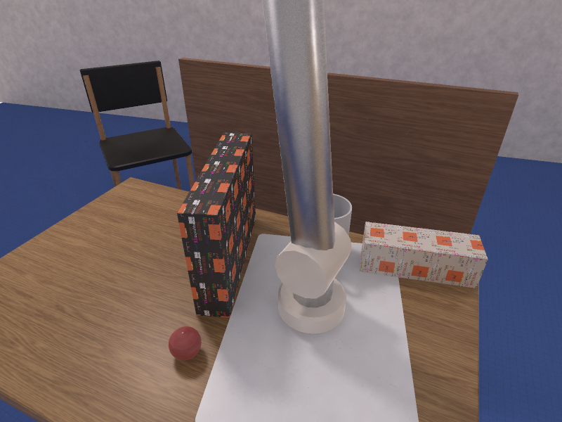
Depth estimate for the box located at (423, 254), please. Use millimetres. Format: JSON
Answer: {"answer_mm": 619}
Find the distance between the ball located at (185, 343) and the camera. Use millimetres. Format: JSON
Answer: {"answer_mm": 499}
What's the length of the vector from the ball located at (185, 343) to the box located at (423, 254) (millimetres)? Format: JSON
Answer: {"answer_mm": 396}
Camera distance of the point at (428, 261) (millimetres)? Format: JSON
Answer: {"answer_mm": 625}
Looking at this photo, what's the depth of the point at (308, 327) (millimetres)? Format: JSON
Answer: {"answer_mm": 547}
